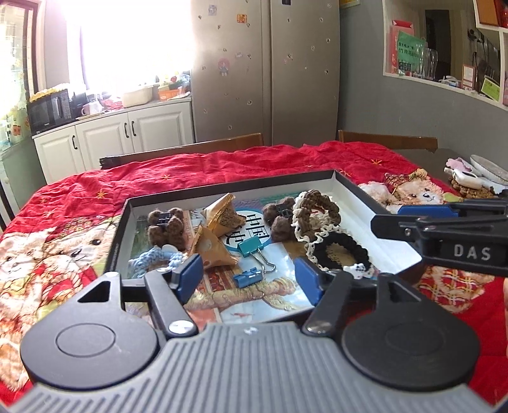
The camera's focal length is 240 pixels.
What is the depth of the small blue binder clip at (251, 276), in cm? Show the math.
True size: about 2.8 cm
Endpoints: (235, 283), (262, 272)
Size in pixels = sqrt((262 - 235)^2 + (283 - 272)^2) = 29 px
Distance from the camera = focal length * true size / size in pixels = 240 * 2.8 / 29 = 23.2 cm
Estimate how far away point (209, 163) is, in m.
0.470
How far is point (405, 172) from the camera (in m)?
0.440
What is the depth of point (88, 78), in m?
1.517
